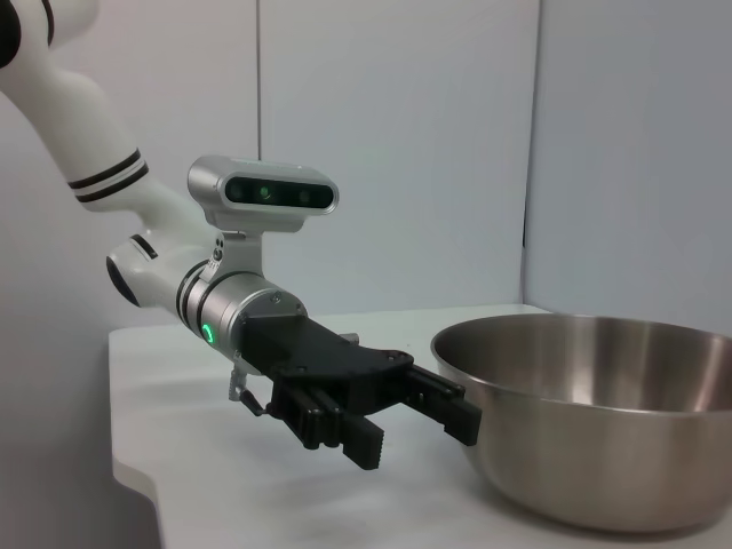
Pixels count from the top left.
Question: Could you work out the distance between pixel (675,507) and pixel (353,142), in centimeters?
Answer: 65.5 cm.

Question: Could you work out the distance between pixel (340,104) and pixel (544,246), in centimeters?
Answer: 36.1 cm.

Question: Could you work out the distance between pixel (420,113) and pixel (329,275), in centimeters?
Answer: 25.6 cm.

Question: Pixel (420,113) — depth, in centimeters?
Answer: 95.8 cm.

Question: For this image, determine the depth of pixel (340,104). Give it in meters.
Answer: 0.913 m.

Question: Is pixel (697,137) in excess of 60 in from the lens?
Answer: No.

